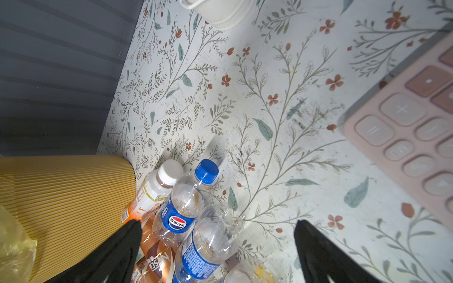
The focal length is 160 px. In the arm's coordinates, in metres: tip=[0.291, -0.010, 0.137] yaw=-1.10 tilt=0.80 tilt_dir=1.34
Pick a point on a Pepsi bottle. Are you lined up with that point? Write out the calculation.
Pepsi bottle: pixel (178, 215)
Where the gripper would land, going straight down: (280, 183)
Error right in the image ≈ -0.127 m
Error up in the image ≈ -0.051 m
Image right, in the arm's axes = (cos(yaw), sin(yaw)) = (cos(-1.10), sin(-1.10)) = (0.454, -0.891)
Image up, in the arm's axes = (-sin(yaw), cos(yaw)) = (0.891, 0.454)
Move = error right × image right + error up × image up = -0.127 × (0.454, -0.891) + (-0.051) × (0.891, 0.454) = (-0.103, 0.090) m
New position = tip + move = (0.291, -0.010) + (-0.103, 0.090) = (0.188, 0.080) m
Distance to move = √((-0.103)² + 0.090²) = 0.137 m
Lined up (within 0.02 m)? 0.137 ≥ 0.02, so no
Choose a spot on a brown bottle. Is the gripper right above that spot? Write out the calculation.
Brown bottle: pixel (155, 262)
Where the gripper would land, going straight down: (280, 183)
Error right in the image ≈ -0.192 m
Error up in the image ≈ -0.144 m
Image right, in the arm's axes = (cos(yaw), sin(yaw)) = (cos(-1.10), sin(-1.10)) = (0.454, -0.891)
Image up, in the arm's axes = (-sin(yaw), cos(yaw)) = (0.891, 0.454)
Move = error right × image right + error up × image up = -0.192 × (0.454, -0.891) + (-0.144) × (0.891, 0.454) = (-0.215, 0.106) m
New position = tip + move = (0.291, -0.010) + (-0.215, 0.106) = (0.076, 0.096) m
Distance to move = √((-0.215)² + 0.106²) = 0.240 m
Lined up (within 0.02 m)? 0.240 ≥ 0.02, so no
